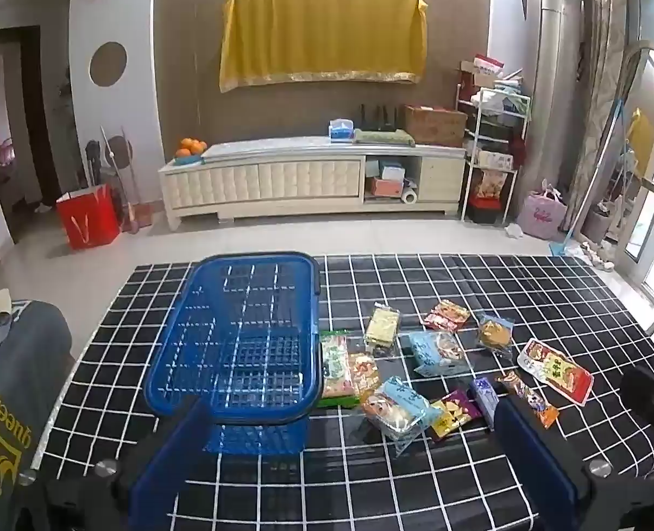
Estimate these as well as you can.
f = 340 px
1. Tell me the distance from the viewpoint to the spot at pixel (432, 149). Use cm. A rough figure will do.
172 centimeters.
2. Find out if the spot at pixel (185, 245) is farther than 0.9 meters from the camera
Yes.
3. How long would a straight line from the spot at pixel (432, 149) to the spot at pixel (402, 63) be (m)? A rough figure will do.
0.57 meters.
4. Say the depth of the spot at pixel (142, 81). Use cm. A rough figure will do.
165 centimeters.
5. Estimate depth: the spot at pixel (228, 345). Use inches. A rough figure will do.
20 inches.
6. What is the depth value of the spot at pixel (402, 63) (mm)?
1681 millimeters.
